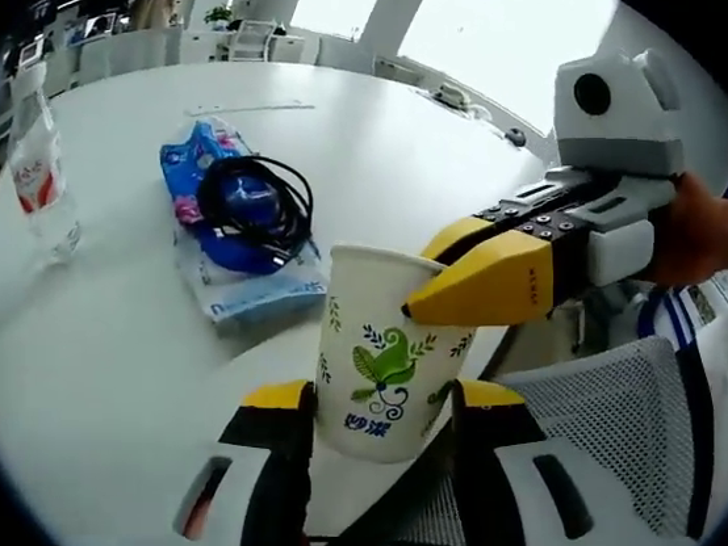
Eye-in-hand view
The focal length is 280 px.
Input: which one is more distant the spot at pixel (276, 221) or the spot at pixel (225, 356)
Output: The spot at pixel (276, 221)
Input: Tell me the distance from the camera to the spot at pixel (376, 370).
Output: About 9.2 cm
Input: Measure how much further back the spot at pixel (500, 43) is relative to the spot at pixel (203, 305).
Output: About 144.4 cm
Input: What is the depth value of the spot at pixel (461, 247)?
Output: About 9.5 cm
Input: How far does the camera sit from the spot at pixel (348, 326)?
Output: About 9.4 cm
